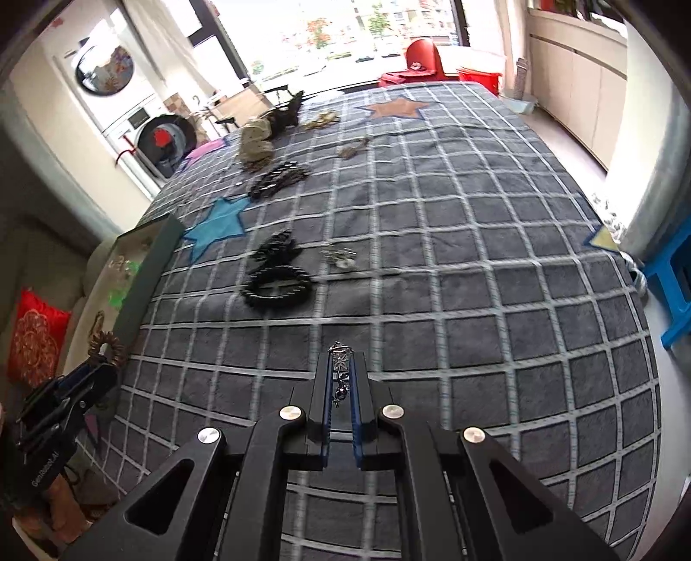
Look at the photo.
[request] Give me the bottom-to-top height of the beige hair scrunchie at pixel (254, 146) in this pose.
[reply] It's 5.6 cm tall.
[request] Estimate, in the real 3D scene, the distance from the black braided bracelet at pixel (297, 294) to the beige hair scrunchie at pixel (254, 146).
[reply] About 30.3 cm.
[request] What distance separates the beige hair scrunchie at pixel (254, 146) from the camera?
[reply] 36.3 cm from the camera.
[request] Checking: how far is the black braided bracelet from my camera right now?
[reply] Roughly 20.4 cm from the viewpoint.
